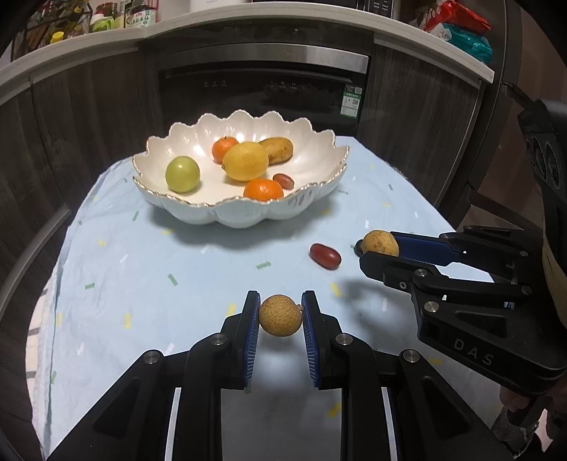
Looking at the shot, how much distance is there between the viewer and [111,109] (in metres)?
0.399

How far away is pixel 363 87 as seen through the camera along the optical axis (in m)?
0.438

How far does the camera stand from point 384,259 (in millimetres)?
126

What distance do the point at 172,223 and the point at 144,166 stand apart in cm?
8.8

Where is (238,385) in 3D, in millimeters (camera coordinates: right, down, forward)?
(-16, 54, 63)

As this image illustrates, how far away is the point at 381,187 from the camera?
0.336 m

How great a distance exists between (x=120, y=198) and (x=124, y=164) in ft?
0.435

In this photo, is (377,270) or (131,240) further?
(131,240)

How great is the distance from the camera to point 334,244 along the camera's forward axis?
0.241 m

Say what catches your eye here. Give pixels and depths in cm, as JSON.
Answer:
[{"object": "round yellow-brown speckled fruit", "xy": [380, 243], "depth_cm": 13.8}, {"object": "green round fruit", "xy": [182, 174], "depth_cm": 25.3}, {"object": "brown oblong fruit", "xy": [278, 150], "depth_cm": 32.8}, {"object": "yellow lemon", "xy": [246, 161], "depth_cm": 27.1}, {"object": "dark red oval grape", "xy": [325, 256], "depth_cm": 21.2}]

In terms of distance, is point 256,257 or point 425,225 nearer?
point 256,257

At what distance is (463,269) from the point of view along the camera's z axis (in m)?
0.219

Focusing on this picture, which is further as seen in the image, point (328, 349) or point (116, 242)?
point (116, 242)

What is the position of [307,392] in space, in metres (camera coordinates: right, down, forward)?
(0.017, 0.114, 0.128)

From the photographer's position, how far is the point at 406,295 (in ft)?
0.637

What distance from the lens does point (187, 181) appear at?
0.259m

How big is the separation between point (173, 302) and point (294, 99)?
533 mm

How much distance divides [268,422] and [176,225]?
0.732 ft
